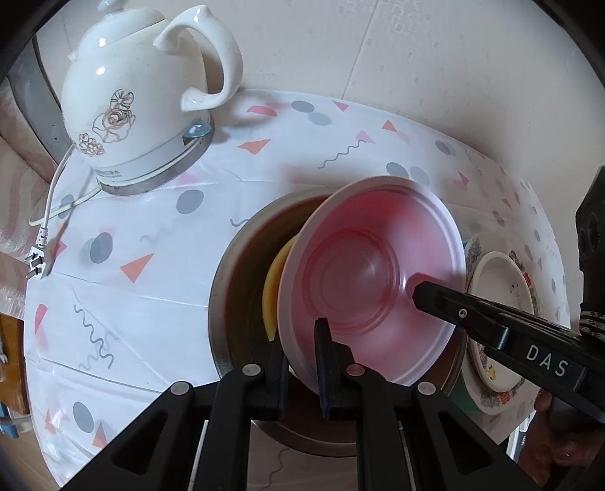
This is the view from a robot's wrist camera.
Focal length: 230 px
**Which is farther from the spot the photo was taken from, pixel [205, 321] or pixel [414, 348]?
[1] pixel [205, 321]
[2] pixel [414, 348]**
1

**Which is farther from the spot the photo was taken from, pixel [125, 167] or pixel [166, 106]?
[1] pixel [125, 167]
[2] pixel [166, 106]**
1

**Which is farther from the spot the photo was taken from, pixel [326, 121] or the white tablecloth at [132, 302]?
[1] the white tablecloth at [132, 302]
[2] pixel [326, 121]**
2

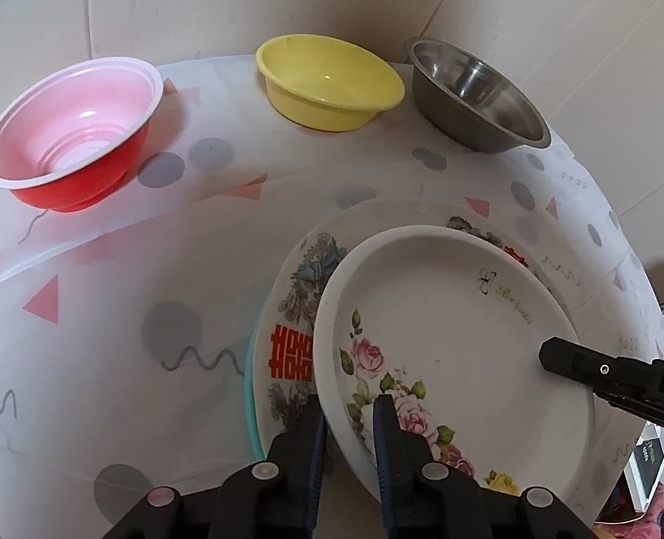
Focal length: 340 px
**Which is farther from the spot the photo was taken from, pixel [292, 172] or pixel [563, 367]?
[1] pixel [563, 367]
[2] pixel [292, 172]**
2

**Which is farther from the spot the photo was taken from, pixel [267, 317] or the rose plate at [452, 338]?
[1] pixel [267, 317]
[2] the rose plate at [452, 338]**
2

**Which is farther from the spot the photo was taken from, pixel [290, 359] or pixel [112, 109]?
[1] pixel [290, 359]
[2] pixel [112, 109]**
2

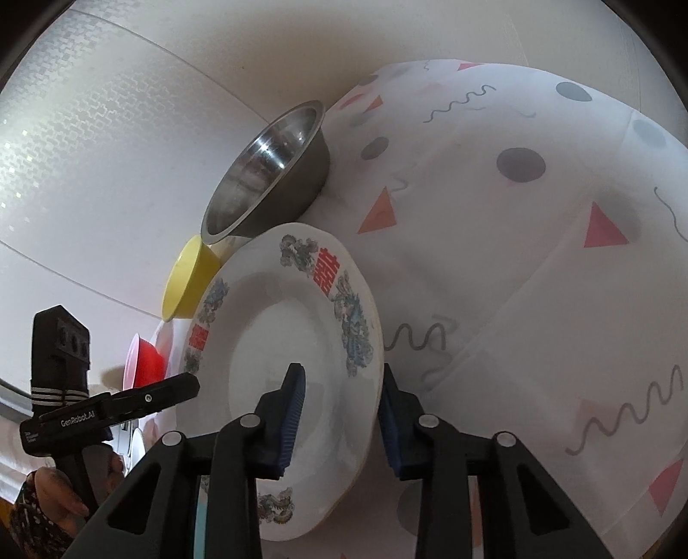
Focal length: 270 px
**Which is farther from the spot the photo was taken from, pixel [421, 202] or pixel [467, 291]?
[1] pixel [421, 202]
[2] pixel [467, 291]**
1

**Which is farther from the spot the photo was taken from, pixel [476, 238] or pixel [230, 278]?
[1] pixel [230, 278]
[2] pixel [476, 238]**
1

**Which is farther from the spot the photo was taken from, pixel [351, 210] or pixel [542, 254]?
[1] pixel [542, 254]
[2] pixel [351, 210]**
2

